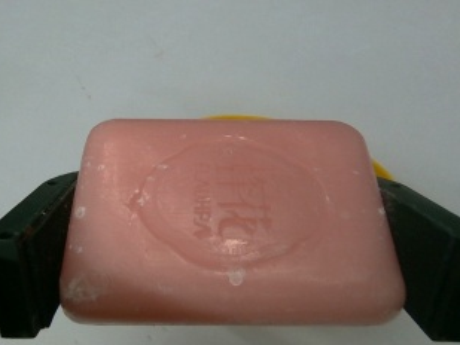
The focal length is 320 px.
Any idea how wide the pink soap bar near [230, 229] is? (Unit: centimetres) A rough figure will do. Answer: 5 centimetres.
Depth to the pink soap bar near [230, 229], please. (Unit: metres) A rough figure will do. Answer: 0.07 metres.
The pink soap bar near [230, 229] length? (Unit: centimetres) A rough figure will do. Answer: 8 centimetres.
